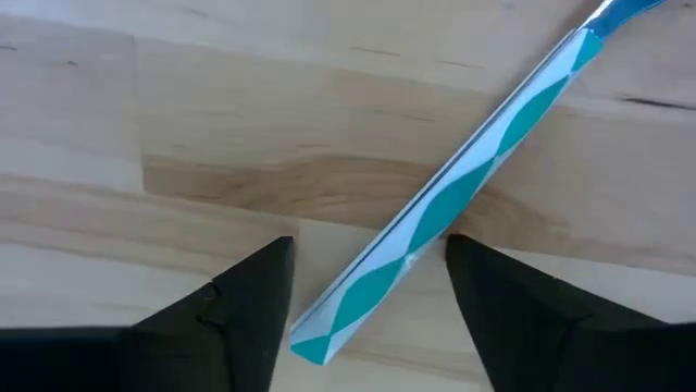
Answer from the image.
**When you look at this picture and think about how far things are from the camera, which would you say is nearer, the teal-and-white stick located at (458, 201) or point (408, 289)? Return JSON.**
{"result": "teal-and-white stick located at (458, 201)"}

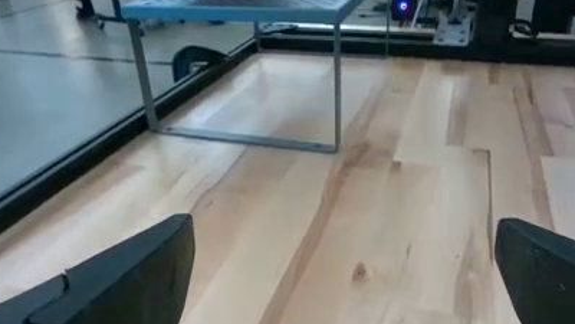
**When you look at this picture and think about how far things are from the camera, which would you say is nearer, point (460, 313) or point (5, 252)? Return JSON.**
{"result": "point (460, 313)"}

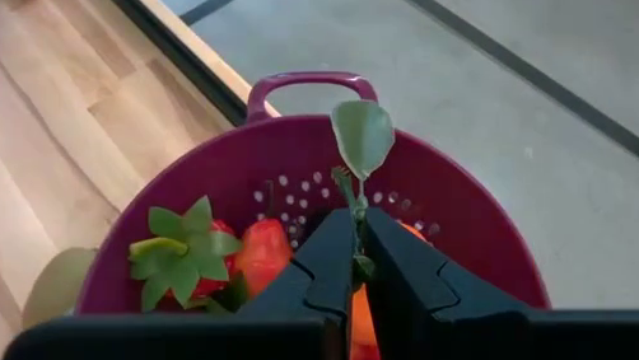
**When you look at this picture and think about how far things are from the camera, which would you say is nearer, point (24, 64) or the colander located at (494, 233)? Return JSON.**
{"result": "colander located at (494, 233)"}

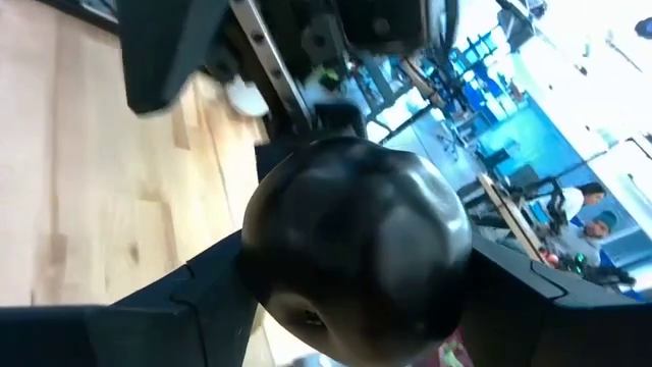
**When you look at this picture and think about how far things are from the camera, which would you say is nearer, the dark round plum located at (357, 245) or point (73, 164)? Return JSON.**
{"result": "dark round plum located at (357, 245)"}

